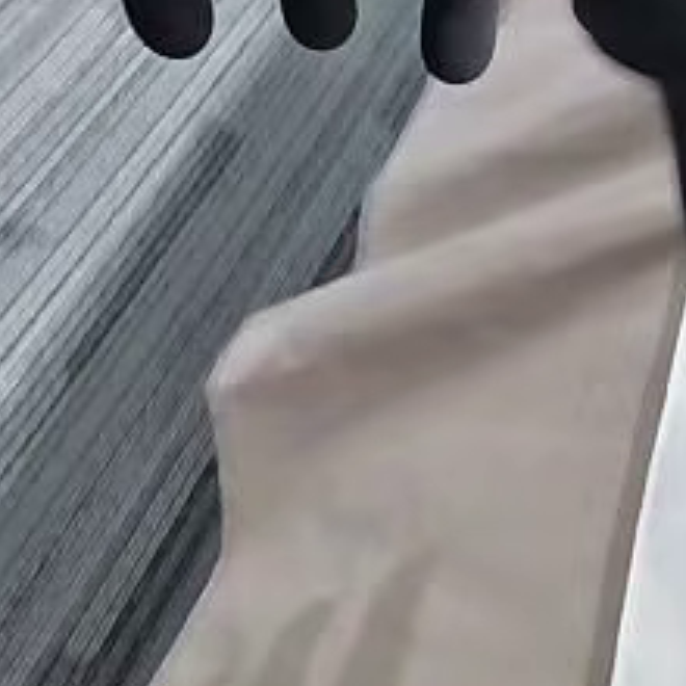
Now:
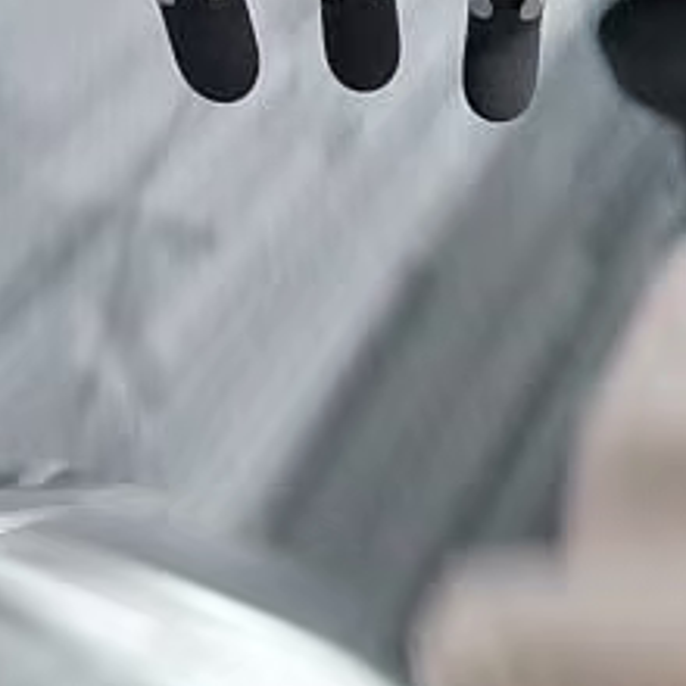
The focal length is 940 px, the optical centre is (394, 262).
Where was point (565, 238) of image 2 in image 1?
[335, 148]
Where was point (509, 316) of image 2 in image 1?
[277, 215]
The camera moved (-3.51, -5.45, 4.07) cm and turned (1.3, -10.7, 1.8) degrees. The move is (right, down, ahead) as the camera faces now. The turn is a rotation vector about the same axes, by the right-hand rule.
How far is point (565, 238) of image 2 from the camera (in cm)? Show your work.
Same point in image 1: (335, 148)
Lens distortion: small
Without the rotation = (335, 148) rotated by (-1.3, 10.7, -1.8) degrees = (508, 168)
Parallax in y = 168 - 238 = -70 px
Pixels from centre = 168 - 262 = -94 px
Depth = (focal length * move down - pixels from centre * move ahead) / parallax = (940 * (-5.45) - (-94) * 4.07) / (-70) = (-5123 - (-382.58)) / (-70) = -4740.42 / (-70) = 67.7 cm
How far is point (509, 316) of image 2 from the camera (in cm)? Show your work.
Same point in image 1: (277, 215)
Lens distortion: small
Without the rotation = (277, 215) rotated by (-1.3, 10.7, -1.8) degrees = (452, 238)
Parallax in y = 238 - 316 = -78 px
Pixels from centre = 238 - 262 = -24 px
Depth = (focal length * move down - pixels from centre * move ahead) / parallax = (940 * (-5.45) - (-24) * 4.07) / (-78) = (-5123 - (-97.68)) / (-78) = -5025.32 / (-78) = 64.4 cm
